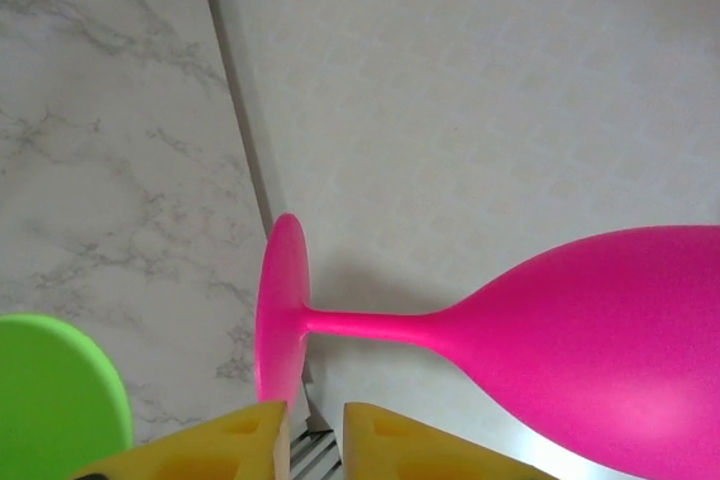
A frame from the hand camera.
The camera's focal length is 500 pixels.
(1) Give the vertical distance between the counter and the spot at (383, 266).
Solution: 13.5 centimetres.
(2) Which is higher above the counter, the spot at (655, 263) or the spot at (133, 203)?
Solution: The spot at (655, 263).
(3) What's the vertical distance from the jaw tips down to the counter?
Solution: 27.4 centimetres.
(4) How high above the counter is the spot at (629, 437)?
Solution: 32.9 centimetres.
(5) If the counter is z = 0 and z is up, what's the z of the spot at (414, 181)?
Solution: 20.8 centimetres.
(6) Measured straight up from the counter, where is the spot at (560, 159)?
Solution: 38.2 centimetres.
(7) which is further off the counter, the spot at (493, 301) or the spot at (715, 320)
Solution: The spot at (715, 320).
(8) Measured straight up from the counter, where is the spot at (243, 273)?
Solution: 0.0 centimetres.
